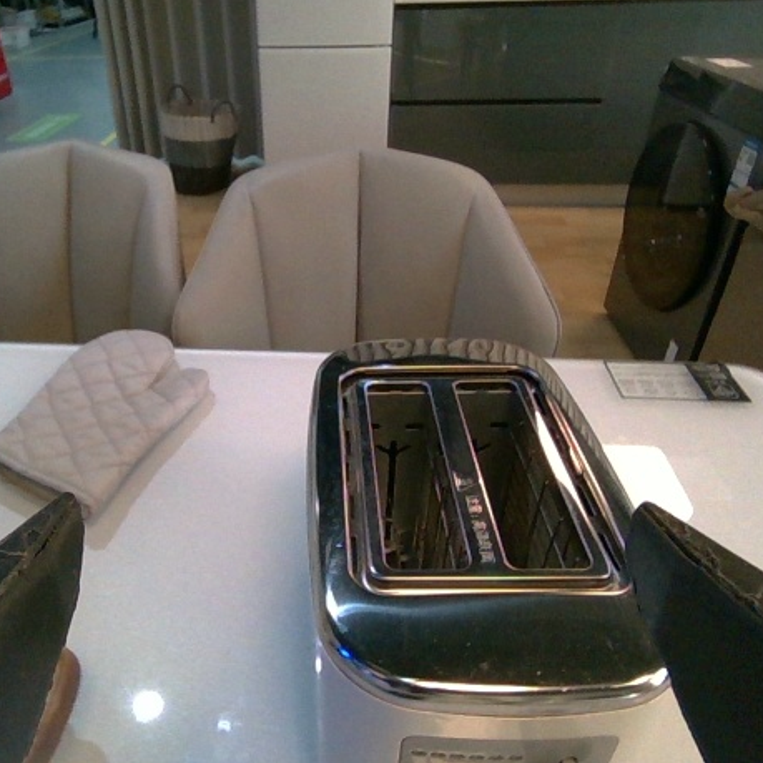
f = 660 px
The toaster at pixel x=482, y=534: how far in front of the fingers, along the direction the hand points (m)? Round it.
approximately 0.15m

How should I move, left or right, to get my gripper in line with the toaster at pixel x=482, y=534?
right

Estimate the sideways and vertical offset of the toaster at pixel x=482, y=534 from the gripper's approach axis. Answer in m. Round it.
0.07m right, then 0.14m down

